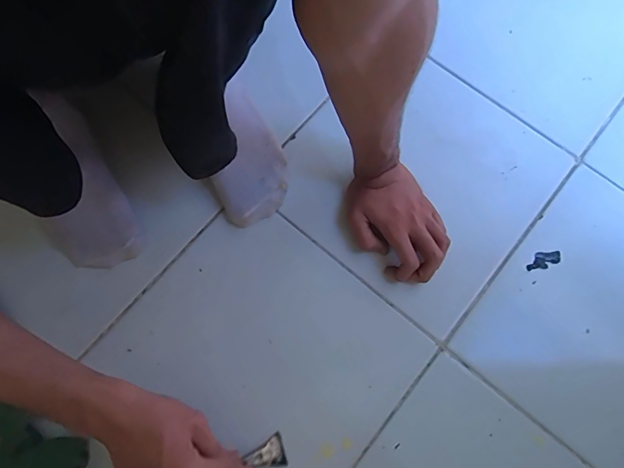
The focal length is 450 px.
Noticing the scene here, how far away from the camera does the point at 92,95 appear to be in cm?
53.0

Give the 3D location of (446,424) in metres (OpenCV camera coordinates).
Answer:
(0.145, 0.205, 0.481)

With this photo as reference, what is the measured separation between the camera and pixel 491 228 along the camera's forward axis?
0.55m

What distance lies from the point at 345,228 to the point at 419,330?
0.14m

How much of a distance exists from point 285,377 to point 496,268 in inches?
10.98

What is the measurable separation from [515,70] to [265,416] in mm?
551

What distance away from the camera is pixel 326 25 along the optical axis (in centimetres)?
26.3

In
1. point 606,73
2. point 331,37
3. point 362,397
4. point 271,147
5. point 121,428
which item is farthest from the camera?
point 606,73

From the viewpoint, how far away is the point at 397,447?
18.61 inches

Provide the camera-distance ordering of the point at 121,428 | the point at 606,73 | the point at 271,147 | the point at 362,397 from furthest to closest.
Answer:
the point at 606,73
the point at 271,147
the point at 362,397
the point at 121,428

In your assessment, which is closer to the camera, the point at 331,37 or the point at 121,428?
the point at 331,37

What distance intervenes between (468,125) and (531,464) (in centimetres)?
40.3

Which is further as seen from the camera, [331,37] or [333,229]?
[333,229]

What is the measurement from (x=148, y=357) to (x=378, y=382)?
0.26 m

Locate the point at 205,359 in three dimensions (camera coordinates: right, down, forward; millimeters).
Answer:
(-119, 140, 498)

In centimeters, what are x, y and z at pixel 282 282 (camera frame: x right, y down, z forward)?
(-3.5, 5.7, 52.6)

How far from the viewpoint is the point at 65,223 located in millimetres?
511

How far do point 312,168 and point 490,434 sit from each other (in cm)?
36.1

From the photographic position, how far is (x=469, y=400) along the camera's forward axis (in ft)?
1.60

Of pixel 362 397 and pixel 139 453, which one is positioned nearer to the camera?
pixel 139 453

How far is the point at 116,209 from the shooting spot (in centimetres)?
52.2

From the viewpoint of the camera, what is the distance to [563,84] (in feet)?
1.97

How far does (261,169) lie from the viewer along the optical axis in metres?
0.53
